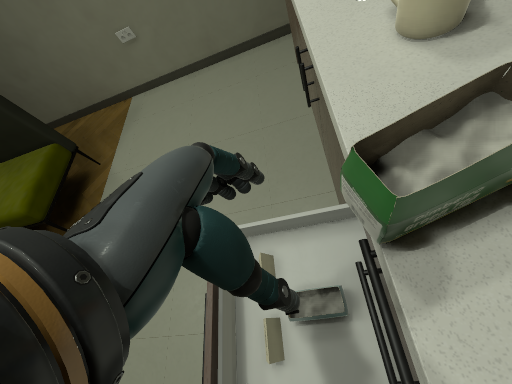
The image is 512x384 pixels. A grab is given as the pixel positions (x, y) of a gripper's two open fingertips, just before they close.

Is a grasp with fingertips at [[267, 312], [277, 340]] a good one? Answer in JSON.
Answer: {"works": false, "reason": "slips"}

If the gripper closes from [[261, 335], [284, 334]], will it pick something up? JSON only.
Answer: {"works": true}

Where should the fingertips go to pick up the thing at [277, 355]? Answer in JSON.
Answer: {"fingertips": [[260, 338], [285, 332]]}

